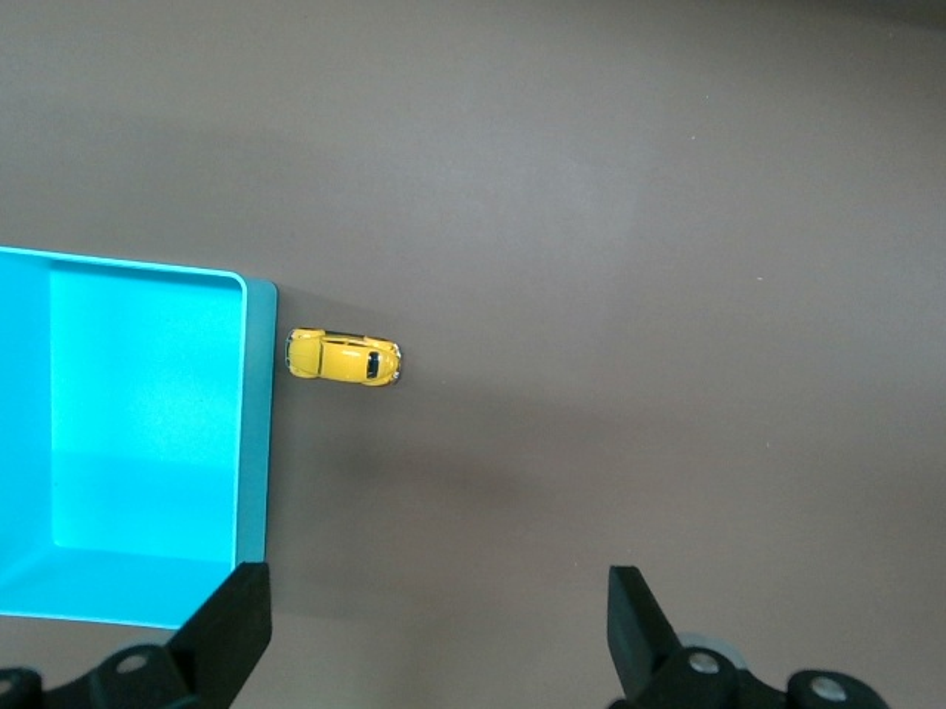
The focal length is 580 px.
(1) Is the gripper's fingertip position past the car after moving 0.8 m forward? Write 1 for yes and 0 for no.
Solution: 1
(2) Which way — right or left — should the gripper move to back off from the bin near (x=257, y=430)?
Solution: right
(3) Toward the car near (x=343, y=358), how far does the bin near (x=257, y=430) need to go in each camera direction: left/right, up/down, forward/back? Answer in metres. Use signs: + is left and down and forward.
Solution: [-0.080, -0.068, 0.001]
